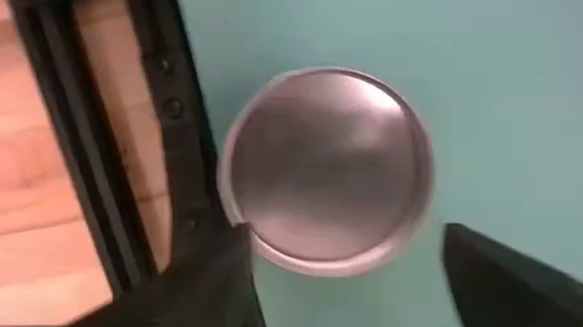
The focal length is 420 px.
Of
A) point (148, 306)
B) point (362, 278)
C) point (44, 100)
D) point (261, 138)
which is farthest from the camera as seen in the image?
point (362, 278)

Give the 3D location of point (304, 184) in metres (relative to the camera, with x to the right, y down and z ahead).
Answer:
(0.004, 0.006, 0.127)

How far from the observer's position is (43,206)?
24.0 centimetres

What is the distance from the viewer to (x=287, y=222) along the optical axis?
12.7 cm

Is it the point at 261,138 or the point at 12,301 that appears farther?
the point at 12,301

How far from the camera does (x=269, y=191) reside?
126 mm

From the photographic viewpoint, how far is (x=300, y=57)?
0.217 metres

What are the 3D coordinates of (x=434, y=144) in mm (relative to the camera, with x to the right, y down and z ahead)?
(78, -10, 225)

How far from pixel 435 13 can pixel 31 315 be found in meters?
0.289

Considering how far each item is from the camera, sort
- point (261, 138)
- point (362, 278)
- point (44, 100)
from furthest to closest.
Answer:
point (362, 278)
point (44, 100)
point (261, 138)

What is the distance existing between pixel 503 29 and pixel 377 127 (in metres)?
0.131

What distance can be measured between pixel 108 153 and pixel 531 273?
0.202 m

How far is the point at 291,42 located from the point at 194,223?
0.335 feet

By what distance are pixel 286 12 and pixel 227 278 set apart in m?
0.163

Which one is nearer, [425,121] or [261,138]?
[261,138]

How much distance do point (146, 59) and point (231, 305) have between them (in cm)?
14.3

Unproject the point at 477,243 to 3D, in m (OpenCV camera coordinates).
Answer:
(0.041, 0.017, 0.090)

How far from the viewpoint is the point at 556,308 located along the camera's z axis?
0.061 meters

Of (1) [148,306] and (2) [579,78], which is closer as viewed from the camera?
(1) [148,306]

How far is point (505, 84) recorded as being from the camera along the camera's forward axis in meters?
0.219

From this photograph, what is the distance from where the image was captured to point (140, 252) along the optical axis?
0.766ft

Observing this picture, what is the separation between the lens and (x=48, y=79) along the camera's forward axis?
0.671 ft

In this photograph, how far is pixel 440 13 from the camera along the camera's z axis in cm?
21.0
